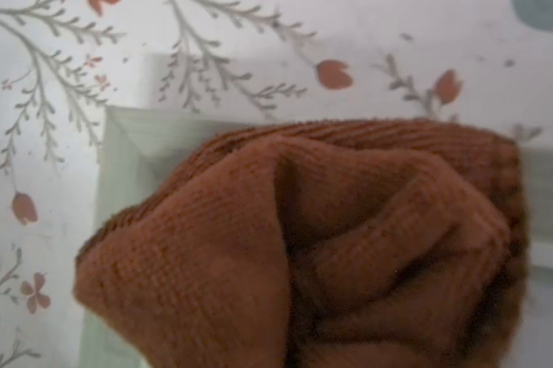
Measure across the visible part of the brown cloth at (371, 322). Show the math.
True size ≈ 8.1 cm
Opposite edges: (115, 330), (518, 318)
Size in pixels = √((518 − 115)² + (330 − 318)²) = 403 px
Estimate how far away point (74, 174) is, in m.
0.142
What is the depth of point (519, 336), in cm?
9.8
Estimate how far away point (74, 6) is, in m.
0.147
